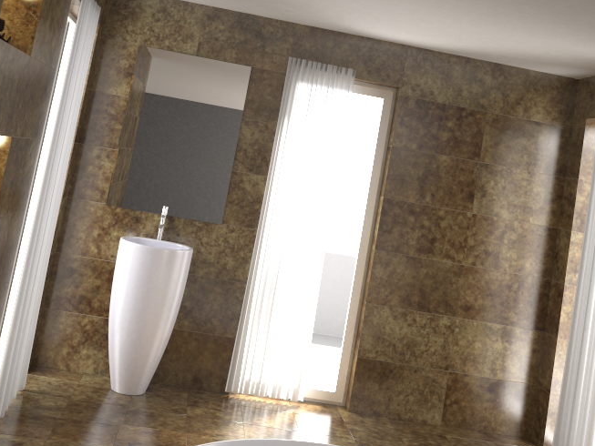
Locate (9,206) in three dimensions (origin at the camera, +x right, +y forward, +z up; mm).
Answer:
(-1316, 3666, 83)

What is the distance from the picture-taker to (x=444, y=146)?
17.9 feet

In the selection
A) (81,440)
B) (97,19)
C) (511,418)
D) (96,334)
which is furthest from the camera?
(511,418)

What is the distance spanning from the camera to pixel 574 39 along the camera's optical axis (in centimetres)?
432

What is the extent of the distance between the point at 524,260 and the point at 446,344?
787 mm

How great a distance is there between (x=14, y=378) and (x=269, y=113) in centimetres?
221

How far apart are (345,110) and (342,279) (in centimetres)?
303

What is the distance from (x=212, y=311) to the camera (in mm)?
5380

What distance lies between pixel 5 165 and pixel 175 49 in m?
2.05

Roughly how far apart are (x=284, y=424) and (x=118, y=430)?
4.13ft

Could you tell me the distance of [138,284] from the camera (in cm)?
488

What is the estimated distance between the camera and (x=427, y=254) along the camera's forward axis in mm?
5515

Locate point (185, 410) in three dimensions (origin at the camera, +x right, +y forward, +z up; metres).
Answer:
(-0.66, 4.95, -1.08)

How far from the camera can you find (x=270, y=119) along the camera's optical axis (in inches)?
209

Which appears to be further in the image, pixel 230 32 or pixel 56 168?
pixel 230 32

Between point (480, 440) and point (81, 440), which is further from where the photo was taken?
point (480, 440)

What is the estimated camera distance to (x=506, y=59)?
5276mm

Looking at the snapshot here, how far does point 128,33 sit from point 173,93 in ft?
1.66

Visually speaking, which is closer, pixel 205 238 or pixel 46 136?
pixel 46 136

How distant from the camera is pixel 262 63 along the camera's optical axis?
528 cm

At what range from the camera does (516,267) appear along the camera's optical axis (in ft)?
18.3

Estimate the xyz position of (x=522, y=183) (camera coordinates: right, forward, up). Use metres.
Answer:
(1.58, 5.55, 0.28)

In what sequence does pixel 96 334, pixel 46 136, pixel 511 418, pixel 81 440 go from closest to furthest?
1. pixel 81 440
2. pixel 46 136
3. pixel 96 334
4. pixel 511 418
